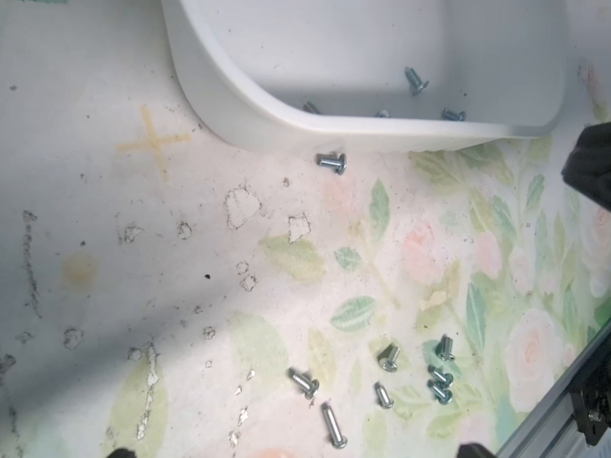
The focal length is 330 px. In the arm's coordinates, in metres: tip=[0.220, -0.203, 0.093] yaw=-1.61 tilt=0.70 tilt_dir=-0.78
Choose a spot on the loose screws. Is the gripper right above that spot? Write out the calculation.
Loose screws: pixel (385, 396)
Where the gripper would land: (216, 370)
Offset right in the image ≈ 0.109 m
Offset up in the image ≈ -0.030 m
Image right, in the arm's axes = (cos(yaw), sin(yaw)) = (cos(-1.61), sin(-1.61)) = (-0.039, -0.999)
Image up, in the arm's axes = (-sin(yaw), cos(yaw)) = (0.999, -0.039)
Move = offset right × image right + offset up × image up = 0.109 × (-0.039, -0.999) + (-0.030) × (0.999, -0.039) = (-0.034, -0.108) m
Goal = tip + move = (0.220, -0.203) + (-0.034, -0.108) = (0.186, -0.311) m
Distance to move = √((-0.034)² + (-0.108)²) = 0.113 m
Lined up (within 0.02 m)? 0.113 ≥ 0.02, so no
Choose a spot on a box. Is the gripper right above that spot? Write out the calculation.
Box: pixel (224, 92)
Where the gripper would land: (216, 370)
Offset right in the image ≈ -0.013 m (measured parallel to the ground, though from here the point appears right of the landing spot)
Offset up in the image ≈ 0.107 m
Image right, in the arm's axes = (cos(yaw), sin(yaw)) = (cos(-1.61), sin(-1.61)) = (-0.039, -0.999)
Image up, in the arm's axes = (-sin(yaw), cos(yaw)) = (0.999, -0.039)
Move = offset right × image right + offset up × image up = -0.013 × (-0.039, -0.999) + 0.107 × (0.999, -0.039) = (0.107, 0.009) m
Goal = tip + move = (0.220, -0.203) + (0.107, 0.009) = (0.327, -0.194) m
Distance to move = √(0.107² + 0.009²) = 0.107 m
Lined up (within 0.02 m)? 0.107 ≥ 0.02, so no
